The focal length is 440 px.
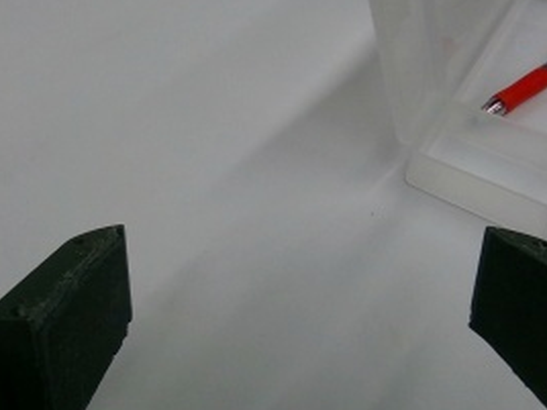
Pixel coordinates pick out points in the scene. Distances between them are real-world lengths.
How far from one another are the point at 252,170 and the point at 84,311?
14.0 cm

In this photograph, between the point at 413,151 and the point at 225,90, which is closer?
the point at 413,151

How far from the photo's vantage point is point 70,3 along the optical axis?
1.019ft

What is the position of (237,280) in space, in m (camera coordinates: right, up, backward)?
(-0.014, -0.030, -0.172)

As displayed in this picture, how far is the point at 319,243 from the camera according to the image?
183mm

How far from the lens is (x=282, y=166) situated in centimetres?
21.1

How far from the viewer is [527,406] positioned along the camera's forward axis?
14.3 centimetres

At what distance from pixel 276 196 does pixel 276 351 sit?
0.071m

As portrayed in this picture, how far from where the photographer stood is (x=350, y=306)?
16.5cm

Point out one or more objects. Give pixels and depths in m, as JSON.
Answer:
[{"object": "tray", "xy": [535, 119], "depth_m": 0.231}]

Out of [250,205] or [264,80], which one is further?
[264,80]

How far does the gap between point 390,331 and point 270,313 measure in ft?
0.145

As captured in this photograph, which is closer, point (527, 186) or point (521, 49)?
point (527, 186)

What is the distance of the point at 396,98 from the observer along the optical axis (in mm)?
185

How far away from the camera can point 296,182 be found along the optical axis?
0.670 ft

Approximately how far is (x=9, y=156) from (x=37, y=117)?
0.098ft

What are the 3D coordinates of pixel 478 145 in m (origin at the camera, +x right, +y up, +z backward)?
(0.100, 0.029, -0.218)

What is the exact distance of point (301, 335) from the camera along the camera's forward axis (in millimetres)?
158
